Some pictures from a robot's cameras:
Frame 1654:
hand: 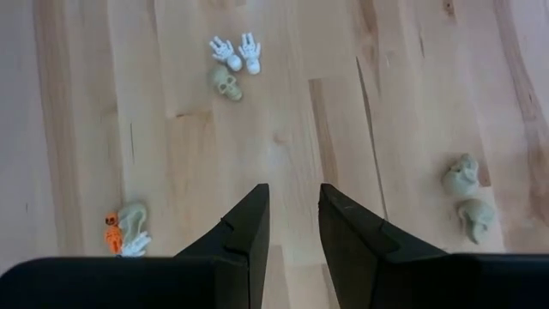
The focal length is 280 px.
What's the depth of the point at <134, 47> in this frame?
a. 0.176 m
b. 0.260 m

b

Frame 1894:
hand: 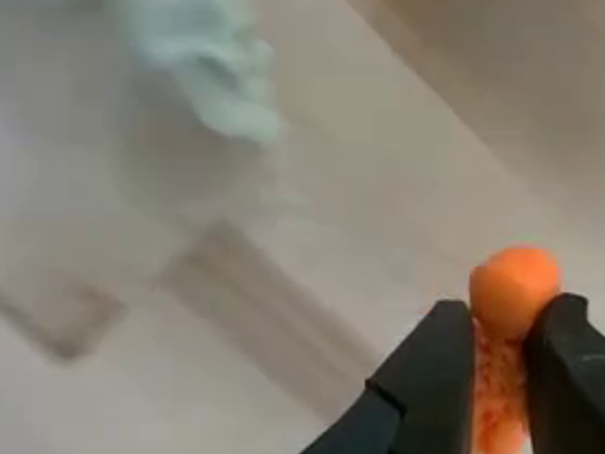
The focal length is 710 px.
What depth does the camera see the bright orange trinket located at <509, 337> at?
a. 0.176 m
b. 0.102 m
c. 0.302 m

b

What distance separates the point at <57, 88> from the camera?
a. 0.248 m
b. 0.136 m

b

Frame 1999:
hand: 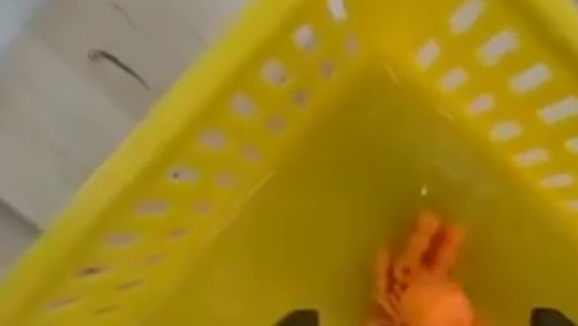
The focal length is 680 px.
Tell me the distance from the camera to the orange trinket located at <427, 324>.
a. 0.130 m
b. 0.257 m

a

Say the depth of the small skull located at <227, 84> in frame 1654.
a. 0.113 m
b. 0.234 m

b

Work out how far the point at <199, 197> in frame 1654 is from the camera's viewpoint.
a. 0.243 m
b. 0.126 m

a

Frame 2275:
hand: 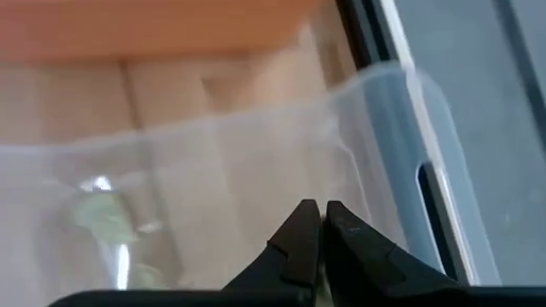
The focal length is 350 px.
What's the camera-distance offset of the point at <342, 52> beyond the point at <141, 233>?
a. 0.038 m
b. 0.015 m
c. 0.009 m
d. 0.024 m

a

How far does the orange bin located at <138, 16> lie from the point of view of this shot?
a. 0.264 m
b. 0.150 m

b

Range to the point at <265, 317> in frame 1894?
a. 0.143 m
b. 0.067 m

a

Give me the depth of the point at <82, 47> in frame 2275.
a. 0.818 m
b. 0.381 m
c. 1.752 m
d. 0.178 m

d

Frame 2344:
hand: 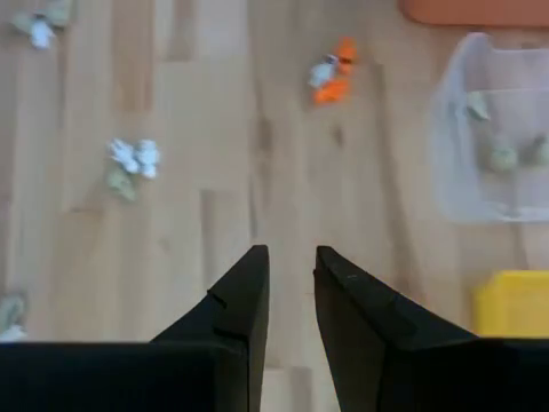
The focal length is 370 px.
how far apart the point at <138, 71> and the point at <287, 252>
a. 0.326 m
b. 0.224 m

b

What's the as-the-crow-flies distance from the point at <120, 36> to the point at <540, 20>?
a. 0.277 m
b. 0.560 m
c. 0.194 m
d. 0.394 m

d

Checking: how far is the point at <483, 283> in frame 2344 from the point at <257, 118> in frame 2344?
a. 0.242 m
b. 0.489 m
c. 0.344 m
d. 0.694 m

a

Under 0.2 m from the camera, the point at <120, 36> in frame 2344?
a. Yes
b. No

b

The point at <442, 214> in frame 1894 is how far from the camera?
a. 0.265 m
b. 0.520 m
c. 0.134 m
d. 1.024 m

c

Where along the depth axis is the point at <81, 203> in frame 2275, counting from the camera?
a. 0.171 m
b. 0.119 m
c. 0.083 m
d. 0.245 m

a

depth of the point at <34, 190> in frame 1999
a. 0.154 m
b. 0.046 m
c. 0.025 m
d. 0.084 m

a

